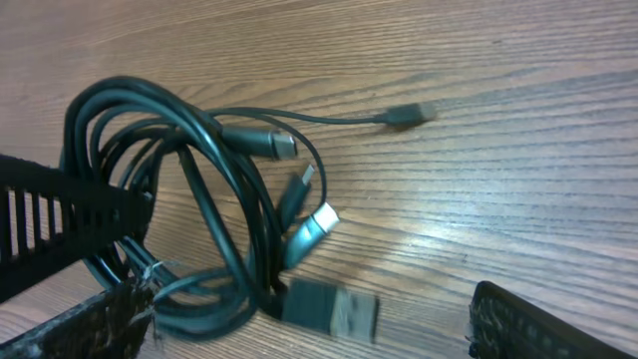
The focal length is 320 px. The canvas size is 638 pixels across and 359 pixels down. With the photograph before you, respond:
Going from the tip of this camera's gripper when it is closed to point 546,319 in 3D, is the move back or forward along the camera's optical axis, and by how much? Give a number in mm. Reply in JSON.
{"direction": "back", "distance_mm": 26}

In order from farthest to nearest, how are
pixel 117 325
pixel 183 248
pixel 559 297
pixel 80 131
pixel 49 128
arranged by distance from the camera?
pixel 49 128, pixel 183 248, pixel 559 297, pixel 80 131, pixel 117 325

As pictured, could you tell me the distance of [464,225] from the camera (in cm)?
22.2

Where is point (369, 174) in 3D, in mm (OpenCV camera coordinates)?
(42, -3, 258)

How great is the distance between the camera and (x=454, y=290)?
0.705ft

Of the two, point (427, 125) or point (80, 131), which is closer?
point (80, 131)

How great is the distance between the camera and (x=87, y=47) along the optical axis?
486 millimetres

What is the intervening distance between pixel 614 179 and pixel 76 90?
61.2 cm

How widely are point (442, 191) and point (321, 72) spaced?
154 millimetres

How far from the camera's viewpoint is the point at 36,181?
12.5 cm

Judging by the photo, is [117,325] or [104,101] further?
[104,101]

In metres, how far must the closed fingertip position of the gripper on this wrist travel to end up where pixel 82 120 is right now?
0.129

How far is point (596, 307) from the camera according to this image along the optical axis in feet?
0.604

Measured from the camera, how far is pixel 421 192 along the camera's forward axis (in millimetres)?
239

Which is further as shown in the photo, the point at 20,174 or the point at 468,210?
the point at 468,210

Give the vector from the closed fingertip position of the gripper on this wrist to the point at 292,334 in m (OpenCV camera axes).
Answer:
(-0.019, 0.088, 0.157)

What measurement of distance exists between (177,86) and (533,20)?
35.3 cm

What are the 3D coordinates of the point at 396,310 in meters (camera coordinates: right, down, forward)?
(0.056, 0.093, 0.226)

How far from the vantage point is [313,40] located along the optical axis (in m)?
0.313

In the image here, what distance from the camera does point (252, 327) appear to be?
0.267 m

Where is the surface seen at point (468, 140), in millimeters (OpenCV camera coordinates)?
(110, -27, 234)

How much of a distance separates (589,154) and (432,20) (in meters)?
0.154

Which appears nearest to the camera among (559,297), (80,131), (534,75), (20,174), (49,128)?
(20,174)

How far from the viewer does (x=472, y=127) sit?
23.5cm

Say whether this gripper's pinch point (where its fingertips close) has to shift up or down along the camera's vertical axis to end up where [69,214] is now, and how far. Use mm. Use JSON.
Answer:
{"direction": "up", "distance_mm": 19}

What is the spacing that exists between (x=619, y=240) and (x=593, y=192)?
30mm

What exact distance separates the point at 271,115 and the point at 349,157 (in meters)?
0.093
